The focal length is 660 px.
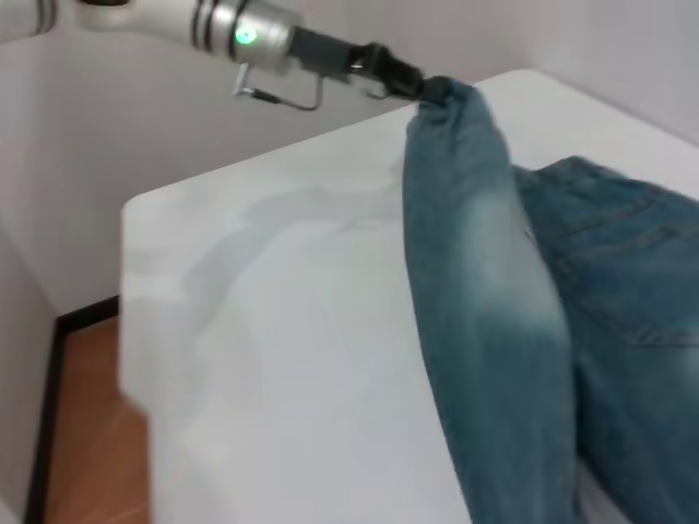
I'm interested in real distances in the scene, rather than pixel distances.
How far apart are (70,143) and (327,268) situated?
1.102 m

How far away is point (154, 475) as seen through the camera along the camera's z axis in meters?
0.479

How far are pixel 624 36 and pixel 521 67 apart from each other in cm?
22.9

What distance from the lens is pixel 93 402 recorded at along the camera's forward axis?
68.41 inches

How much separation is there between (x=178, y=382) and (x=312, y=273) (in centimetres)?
16.4

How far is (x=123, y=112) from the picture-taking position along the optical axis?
4.911 feet

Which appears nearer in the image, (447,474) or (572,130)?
(447,474)

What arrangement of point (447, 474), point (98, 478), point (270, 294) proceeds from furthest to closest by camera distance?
point (98, 478), point (270, 294), point (447, 474)

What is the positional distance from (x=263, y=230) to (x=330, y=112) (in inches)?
33.64

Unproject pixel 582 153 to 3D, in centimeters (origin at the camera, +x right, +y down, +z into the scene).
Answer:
(24.2, -11.9, 71.5)

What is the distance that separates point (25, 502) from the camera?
55.27 inches

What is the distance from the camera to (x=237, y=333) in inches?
23.24

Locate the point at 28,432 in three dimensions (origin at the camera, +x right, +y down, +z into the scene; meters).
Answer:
(-0.736, 0.380, 1.500)

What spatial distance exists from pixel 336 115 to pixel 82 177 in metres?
0.615

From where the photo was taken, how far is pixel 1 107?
4.640 ft

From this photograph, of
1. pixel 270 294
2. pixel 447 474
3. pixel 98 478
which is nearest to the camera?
pixel 447 474

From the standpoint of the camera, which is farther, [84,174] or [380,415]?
[84,174]

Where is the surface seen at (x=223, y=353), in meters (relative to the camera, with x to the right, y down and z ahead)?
(-0.115, 0.077, 0.571)

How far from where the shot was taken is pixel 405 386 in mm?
489

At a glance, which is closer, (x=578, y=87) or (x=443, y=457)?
(x=443, y=457)

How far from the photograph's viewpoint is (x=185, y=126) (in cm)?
155.0

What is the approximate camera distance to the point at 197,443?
492 millimetres

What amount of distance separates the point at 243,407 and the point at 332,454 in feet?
0.306
